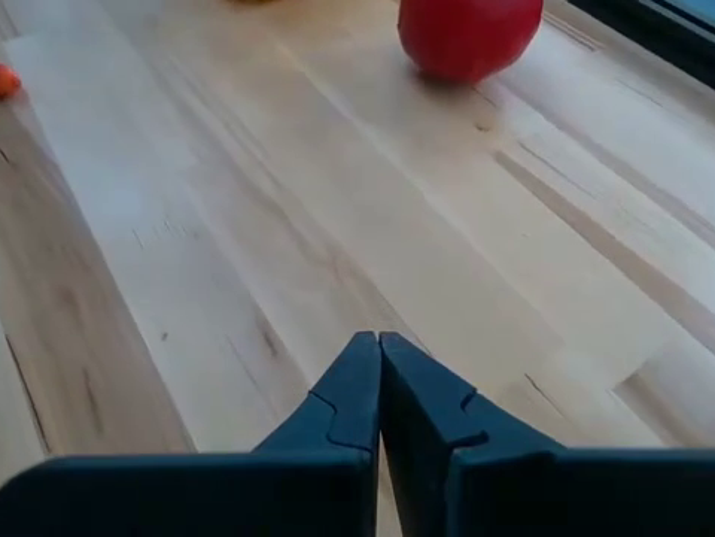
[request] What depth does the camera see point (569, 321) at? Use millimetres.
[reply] 193 millimetres
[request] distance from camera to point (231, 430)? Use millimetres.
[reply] 164 millimetres
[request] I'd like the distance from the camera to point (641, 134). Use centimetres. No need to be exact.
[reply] 25 centimetres
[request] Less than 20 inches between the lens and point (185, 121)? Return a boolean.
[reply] True
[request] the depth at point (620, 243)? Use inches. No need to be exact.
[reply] 8 inches
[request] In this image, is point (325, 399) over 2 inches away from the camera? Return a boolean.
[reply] True
